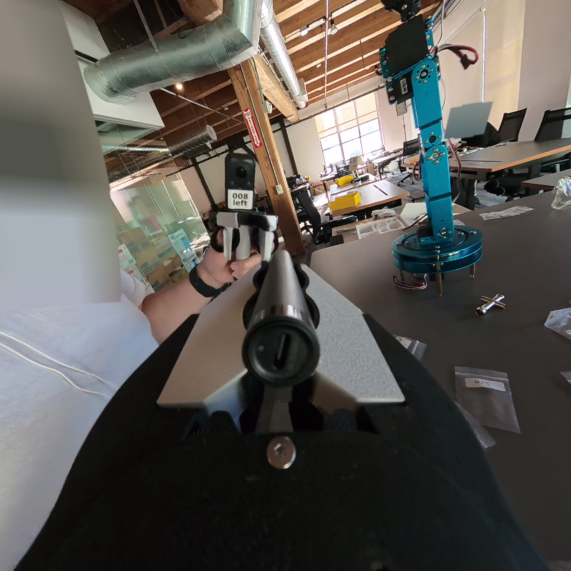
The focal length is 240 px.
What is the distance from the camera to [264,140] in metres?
3.280

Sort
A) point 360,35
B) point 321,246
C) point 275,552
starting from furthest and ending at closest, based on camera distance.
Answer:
point 360,35 → point 321,246 → point 275,552

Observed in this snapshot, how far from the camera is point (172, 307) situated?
427mm

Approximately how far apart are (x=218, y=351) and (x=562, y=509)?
0.242m

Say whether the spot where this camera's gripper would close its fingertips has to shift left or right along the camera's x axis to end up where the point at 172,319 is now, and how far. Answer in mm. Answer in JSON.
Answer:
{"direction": "left", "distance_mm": 199}

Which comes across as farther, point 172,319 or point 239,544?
point 172,319

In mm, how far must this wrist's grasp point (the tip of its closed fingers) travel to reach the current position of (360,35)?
7008

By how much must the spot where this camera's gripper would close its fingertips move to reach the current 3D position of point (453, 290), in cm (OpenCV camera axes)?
(26.0, 2.1, 21.7)

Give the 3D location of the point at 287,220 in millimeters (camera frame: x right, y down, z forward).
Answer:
(35, -1017, 3733)

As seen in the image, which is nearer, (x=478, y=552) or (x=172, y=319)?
(x=478, y=552)

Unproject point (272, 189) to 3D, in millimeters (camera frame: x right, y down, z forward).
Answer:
(-193, -1424, 3567)

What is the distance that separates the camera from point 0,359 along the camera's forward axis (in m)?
0.194

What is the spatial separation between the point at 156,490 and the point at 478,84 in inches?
301.55

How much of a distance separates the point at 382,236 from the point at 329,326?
644 mm

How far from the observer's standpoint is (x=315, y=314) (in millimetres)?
94

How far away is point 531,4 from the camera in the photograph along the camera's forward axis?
3.502 meters

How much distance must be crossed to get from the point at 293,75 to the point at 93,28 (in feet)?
10.874

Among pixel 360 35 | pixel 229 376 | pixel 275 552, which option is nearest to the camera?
pixel 275 552

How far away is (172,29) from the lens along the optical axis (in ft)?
8.685

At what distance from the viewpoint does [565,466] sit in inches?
6.61

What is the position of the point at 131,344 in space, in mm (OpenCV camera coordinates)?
(-194, 74, 300)

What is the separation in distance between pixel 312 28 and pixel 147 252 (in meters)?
4.704

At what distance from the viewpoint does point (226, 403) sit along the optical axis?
0.067 m

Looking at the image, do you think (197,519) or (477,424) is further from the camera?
(477,424)

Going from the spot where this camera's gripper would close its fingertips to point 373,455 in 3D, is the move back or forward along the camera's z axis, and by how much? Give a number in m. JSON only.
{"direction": "back", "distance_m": 0.104}

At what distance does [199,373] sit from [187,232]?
3.953m

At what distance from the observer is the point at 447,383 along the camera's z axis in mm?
247
